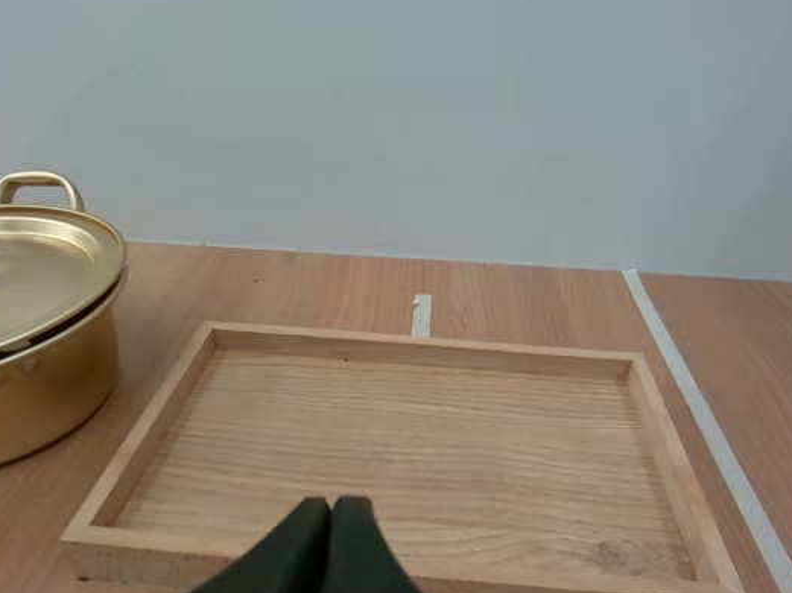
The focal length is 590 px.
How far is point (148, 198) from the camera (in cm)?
46.9
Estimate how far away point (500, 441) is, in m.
0.303
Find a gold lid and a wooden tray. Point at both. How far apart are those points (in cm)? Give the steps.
Gold lid: at (41, 260), depth: about 30.6 cm
Wooden tray: at (525, 470), depth: about 28.7 cm
Difference across the image: about 26.9 cm
Depth difference = 30.6 - 28.7 = 1.9 cm
Distance = sqrt(difference across the image^2 + depth difference^2) = sqrt(26.9^2 + 1.9^2) = 27.0 cm
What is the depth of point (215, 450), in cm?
29.0
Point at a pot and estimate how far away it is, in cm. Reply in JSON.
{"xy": [19, 286], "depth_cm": 28.3}
